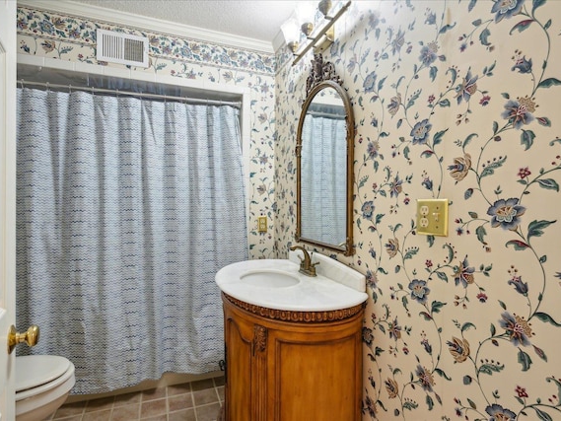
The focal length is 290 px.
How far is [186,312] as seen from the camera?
6.63 feet

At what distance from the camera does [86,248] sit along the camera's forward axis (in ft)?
5.84

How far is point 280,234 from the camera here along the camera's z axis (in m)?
2.14

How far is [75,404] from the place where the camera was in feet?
5.97

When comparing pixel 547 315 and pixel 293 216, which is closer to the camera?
pixel 547 315

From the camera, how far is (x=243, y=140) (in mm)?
2154

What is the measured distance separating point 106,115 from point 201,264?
1.15m

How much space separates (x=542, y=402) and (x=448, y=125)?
69 centimetres

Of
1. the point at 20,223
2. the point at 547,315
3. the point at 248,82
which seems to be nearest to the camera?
the point at 547,315

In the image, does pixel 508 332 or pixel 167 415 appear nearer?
pixel 508 332

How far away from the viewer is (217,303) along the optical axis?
2.08 metres

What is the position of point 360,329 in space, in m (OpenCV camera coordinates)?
(0.32, 0.48, 1.18)

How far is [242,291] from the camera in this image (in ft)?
3.89

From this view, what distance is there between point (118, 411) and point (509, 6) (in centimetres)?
253

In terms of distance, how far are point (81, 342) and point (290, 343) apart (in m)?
1.49

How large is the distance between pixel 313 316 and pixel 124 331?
1.44 metres

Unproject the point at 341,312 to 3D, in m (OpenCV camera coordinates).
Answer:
(0.22, 0.37, 1.08)

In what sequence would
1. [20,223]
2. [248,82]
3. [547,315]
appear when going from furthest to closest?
[248,82] > [20,223] > [547,315]

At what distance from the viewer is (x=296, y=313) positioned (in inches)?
40.9

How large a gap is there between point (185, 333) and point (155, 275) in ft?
1.54

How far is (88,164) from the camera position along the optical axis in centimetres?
179

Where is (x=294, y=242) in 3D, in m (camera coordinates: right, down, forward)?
(0.09, 0.20, 1.90)

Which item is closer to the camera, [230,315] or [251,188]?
[230,315]
